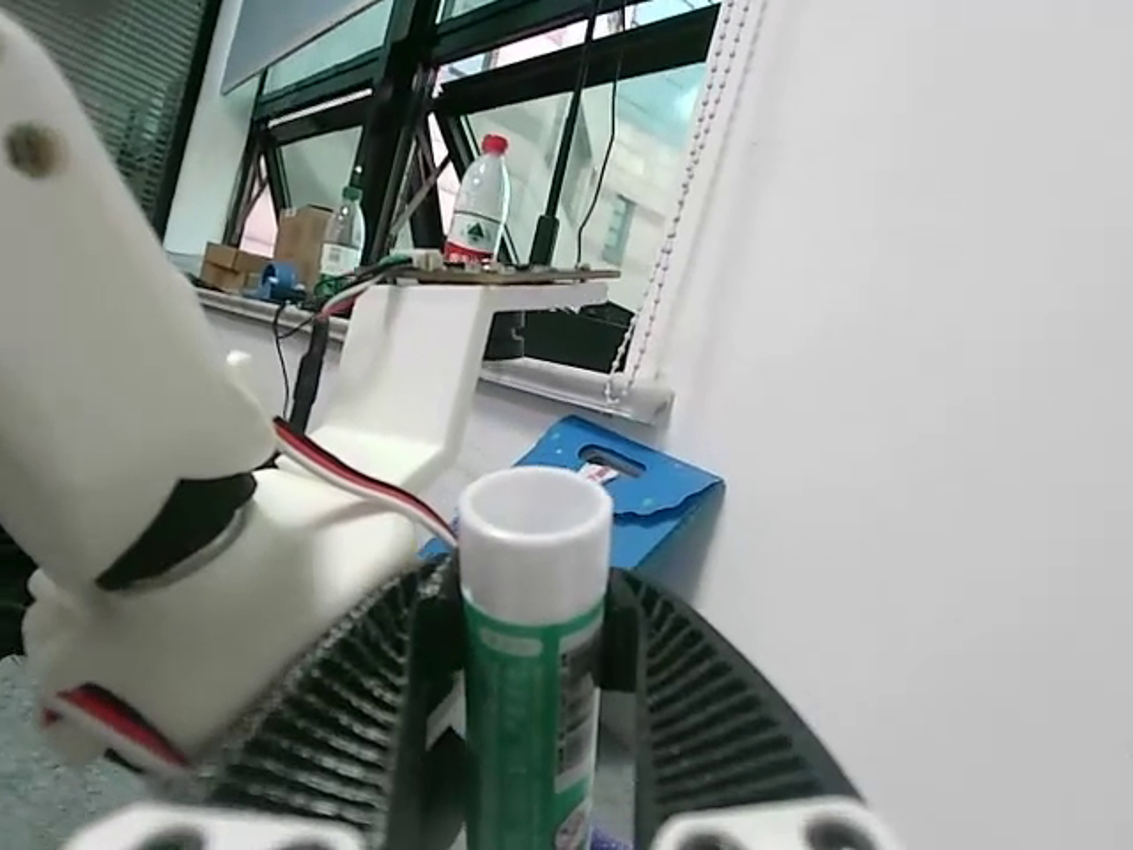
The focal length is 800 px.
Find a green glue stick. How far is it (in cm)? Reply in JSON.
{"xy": [528, 710], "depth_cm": 11.8}
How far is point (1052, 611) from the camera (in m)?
0.41
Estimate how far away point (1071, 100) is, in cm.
48.3
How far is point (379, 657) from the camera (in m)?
0.10
